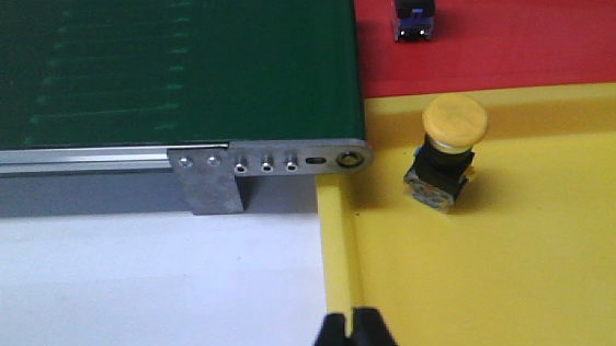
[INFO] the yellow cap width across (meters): 0.035
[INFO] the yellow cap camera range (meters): 0.303
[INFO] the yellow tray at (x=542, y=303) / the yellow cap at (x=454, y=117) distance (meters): 0.125
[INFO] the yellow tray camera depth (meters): 0.327
